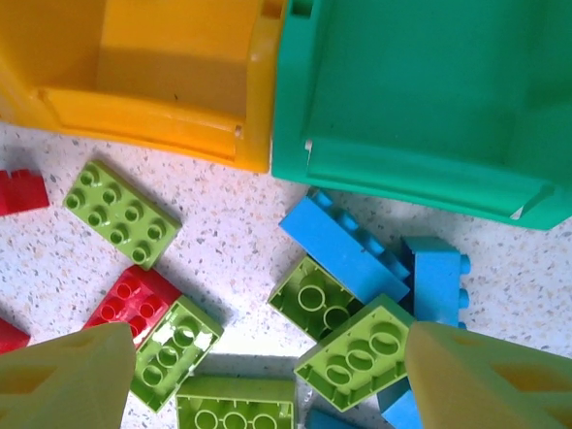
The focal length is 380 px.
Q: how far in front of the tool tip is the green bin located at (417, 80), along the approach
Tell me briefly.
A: Something like 12.6cm.
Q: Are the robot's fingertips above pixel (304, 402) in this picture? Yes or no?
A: Yes.
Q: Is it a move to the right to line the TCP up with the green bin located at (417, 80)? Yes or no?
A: Yes
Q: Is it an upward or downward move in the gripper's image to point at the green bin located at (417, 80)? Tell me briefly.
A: Head up to aim at the green bin located at (417, 80).
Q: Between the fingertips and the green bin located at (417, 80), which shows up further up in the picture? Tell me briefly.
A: In the picture, the green bin located at (417, 80) appears further up.
